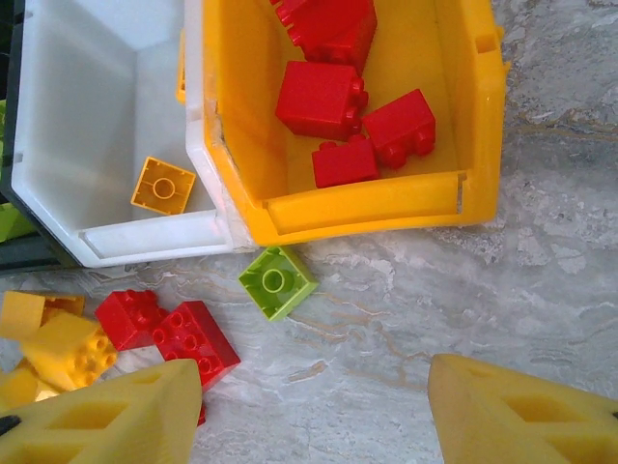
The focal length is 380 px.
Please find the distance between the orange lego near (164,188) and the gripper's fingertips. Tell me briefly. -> Roughly 18.8 cm.
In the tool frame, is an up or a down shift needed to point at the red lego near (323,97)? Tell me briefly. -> It's up.
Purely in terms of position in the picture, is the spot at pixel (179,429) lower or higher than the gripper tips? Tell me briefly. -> The spot at pixel (179,429) is lower in the picture.
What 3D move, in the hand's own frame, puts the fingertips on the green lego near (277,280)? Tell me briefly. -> Move 1.9 cm left, 4.5 cm down and 11.4 cm forward.
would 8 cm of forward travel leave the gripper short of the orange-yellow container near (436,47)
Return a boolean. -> True
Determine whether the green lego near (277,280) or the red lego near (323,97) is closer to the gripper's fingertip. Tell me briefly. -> The green lego — that one's closer.
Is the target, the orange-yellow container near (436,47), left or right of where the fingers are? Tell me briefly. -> I'm going with right.
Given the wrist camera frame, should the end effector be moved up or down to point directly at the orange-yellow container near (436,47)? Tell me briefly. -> That's a move up.
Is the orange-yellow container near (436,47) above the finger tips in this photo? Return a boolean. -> True.
